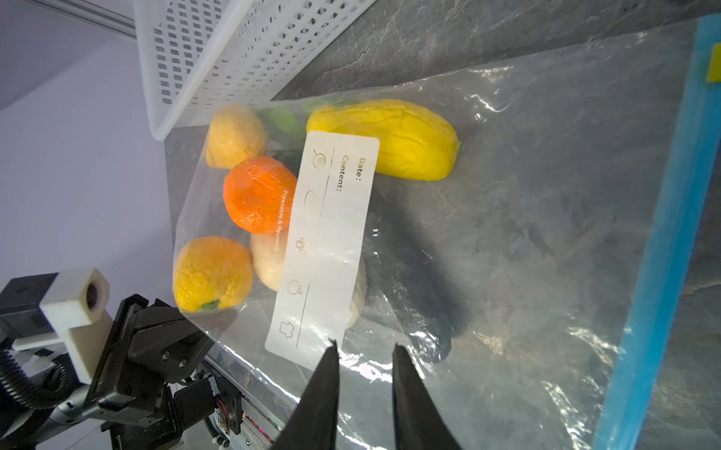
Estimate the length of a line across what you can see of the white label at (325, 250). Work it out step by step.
Real size ≈ 4.8 cm
Endpoints: (287, 243), (359, 257)
Size in the image = √((359 - 287)² + (257 - 243)²) = 73 px
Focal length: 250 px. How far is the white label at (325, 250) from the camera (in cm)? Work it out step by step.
Distance from the camera = focal length × real size / size in the image = 250 × 4.8 / 73 = 16.4 cm
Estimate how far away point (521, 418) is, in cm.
16.1
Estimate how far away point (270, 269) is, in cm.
18.7
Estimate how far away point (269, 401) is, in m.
0.373
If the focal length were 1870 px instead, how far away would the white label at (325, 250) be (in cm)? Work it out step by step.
Distance from the camera = focal length × real size / size in the image = 1870 × 4.8 / 73 = 123.0 cm
